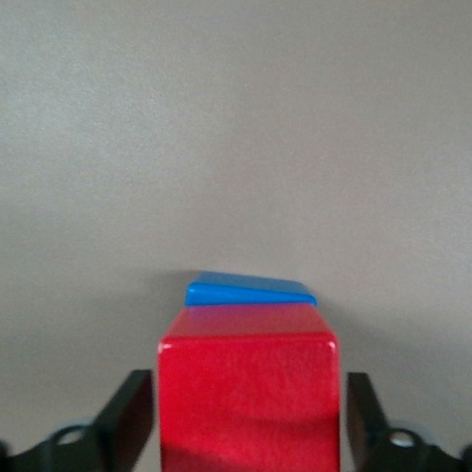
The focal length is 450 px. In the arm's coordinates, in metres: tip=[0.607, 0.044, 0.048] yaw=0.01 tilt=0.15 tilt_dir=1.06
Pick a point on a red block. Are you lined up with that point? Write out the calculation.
Red block: at (248, 395)
Going straight down, the gripper lands at: (253, 393)
Gap right in the picture ≈ -0.002 m
Gap up in the picture ≈ 0.014 m
Picture right, in the arm's axes = (cos(yaw), sin(yaw)) = (cos(0.01), sin(0.01)) = (1.000, 0.010)
Picture up, in the arm's axes = (-sin(yaw), cos(yaw)) = (-0.010, 1.000)
Move = gap right × picture right + gap up × picture up = -0.002 × (1.000, 0.010) + 0.014 × (-0.010, 1.000) = (-0.002, 0.014) m
Target = tip + move = (0.607, 0.044) + (-0.002, 0.014) = (0.605, 0.058) m
Distance to move = √((-0.002)² + 0.014²) = 0.014 m
Lined up (within 0.02 m)? 0.014 < 0.02, so yes
